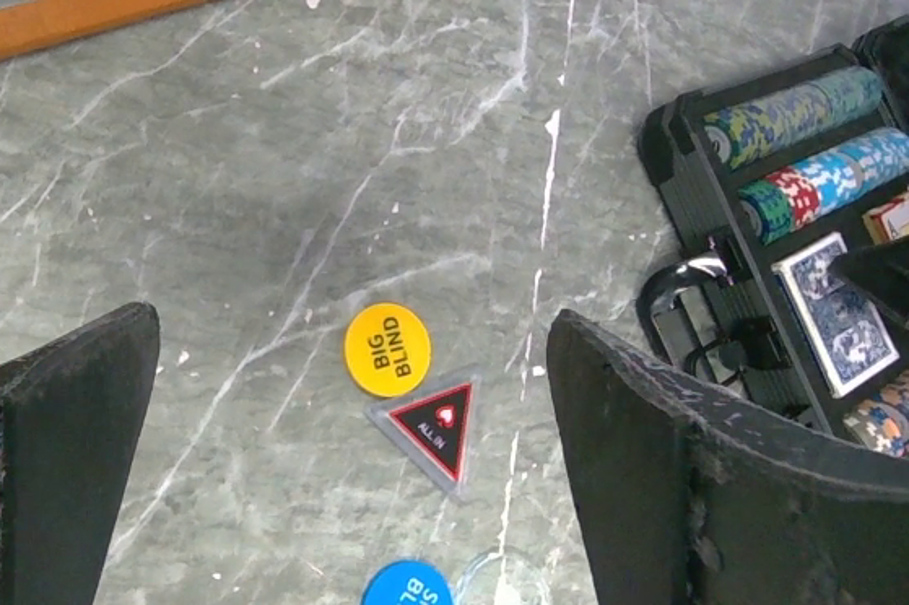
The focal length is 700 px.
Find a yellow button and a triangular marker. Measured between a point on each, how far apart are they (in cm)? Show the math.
Yellow button: at (386, 335), depth ≈ 38.0 cm
Triangular marker: at (423, 418), depth ≈ 37.3 cm
Offset across the image ≈ 4.7 cm
Depth offset = 38.0 - 37.3 = 0.7 cm
Straight-line distance = √(offset across the image² + depth offset²) = √(4.7² + 0.7²) = 4.8 cm
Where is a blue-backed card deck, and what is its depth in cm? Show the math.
Location: (846, 329)
Edge pixels: (805, 249), (868, 378)
Apparent size = √((868 - 805)² + (378 - 249)²) = 144 px
Actual size ≈ 9.0 cm
Distance from the camera = focal length · actual size / apparent size = 700 · 9.0 / 144 = 43.8 cm
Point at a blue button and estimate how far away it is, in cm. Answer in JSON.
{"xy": [410, 576], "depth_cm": 35.4}
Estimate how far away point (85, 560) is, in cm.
11.4
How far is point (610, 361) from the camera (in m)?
0.110
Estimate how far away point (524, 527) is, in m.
0.390
